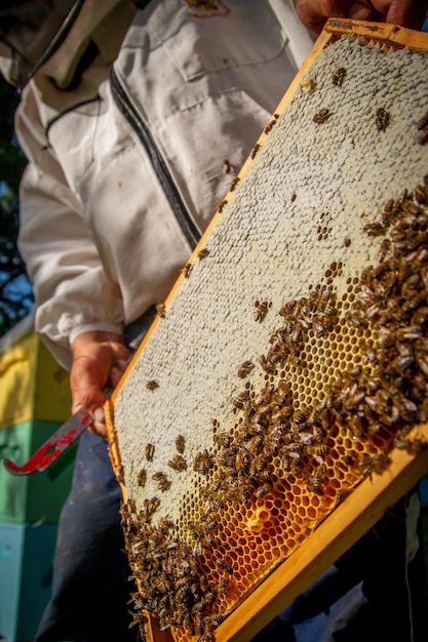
### What is the depth value of the spot at pixel (374, 57) in millimetres?
roughly 716 mm

### In this picture, how far from the camera is the black zipper at (155, 162) in millimetres?
roughly 1029 mm

### Depth comparison between the spot at pixel (63, 279) and the spot at pixel (268, 191): which is farther?
the spot at pixel (63, 279)

### How far is the spot at pixel (264, 382) from me, looking through this camera in millimetres?
roughly 751 mm

